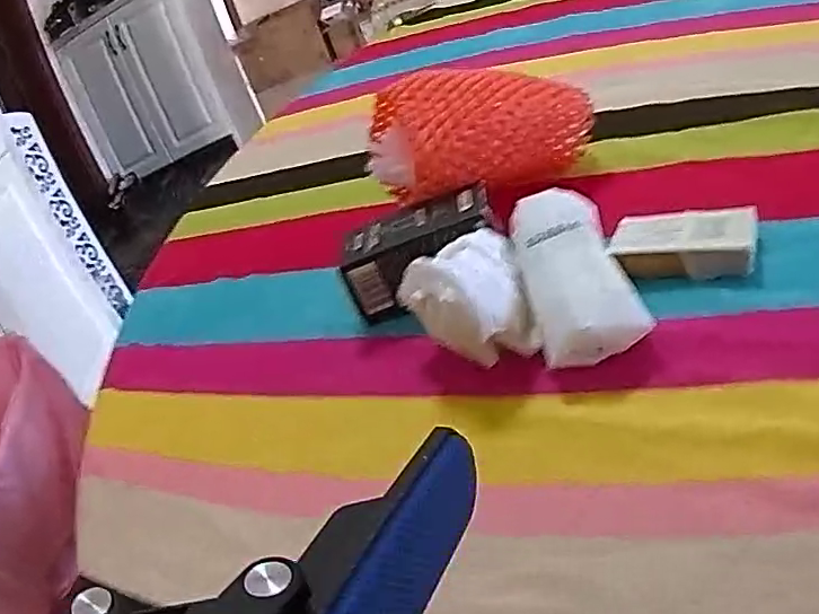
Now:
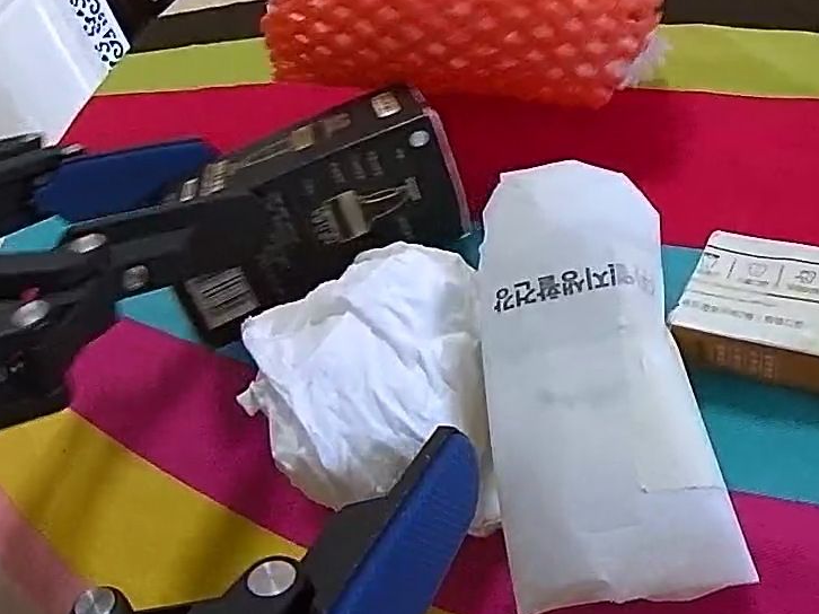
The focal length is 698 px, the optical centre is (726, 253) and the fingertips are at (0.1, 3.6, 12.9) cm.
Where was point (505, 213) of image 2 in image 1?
[527, 212]
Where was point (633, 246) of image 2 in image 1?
[587, 216]
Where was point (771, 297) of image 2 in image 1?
[651, 235]
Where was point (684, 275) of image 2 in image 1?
[611, 235]
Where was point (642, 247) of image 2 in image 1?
[591, 218]
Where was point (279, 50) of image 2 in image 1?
[393, 177]
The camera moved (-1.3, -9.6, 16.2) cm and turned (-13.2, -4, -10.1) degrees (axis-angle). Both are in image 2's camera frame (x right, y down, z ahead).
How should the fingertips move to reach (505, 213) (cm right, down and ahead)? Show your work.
Same point in image 1: (527, 212)
Lens distortion: small
With the camera's turn undone = (527, 212) rotated by (13.2, 4, 10.1) degrees = (596, 17)
Parallax in y = 17 - 213 = -196 px
Pixels from centre = 17 - 253 = -236 px
Depth = (focal length * move down - pixels from centre * move ahead) / parallax = (698 * (-9.6) - (-236) * 16.2) / (-196) = (-6700.8 - (-3823.2)) / (-196) = -2877.6 / (-196) = 14.7 cm
Right of the camera ~ -4.8 cm
Down from the camera ~ -0.9 cm
Offset = (right, down, depth) - fingertips = (-4.8, -0.9, 14.7) - (0.1, 3.6, 12.9) = (-4.9, -4.5, 1.8) cm
Between the fingers? no
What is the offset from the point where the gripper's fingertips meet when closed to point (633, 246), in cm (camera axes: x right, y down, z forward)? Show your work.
Same point in image 1: (587, 216)
Lens distortion: small
With the camera's turn undone = (587, 216) rotated by (13.2, 4, 10.1) degrees = (655, 31)
Parallax in y = 31 - 246 = -215 px
Pixels from centre = 31 - 253 = -222 px
Depth = (focal length * move down - pixels from centre * move ahead) / parallax = (698 * (-9.6) - (-222) * 16.2) / (-215) = (-6700.8 - (-3596.4)) / (-215) = -3104.4 / (-215) = 14.4 cm
Right of the camera = (x - centre x) * depth / focal length = (633 - 726) * 14.4 / 698 = -1.9 cm
Down from the camera = (y - centre y) * depth / focal length = (246 - 253) * 14.4 / 698 = -0.1 cm
Offset = (right, down, depth) - fingertips = (-1.9, -0.1, 14.4) - (0.1, 3.6, 12.9) = (-2.0, -3.7, 1.5) cm
Between the fingers? no
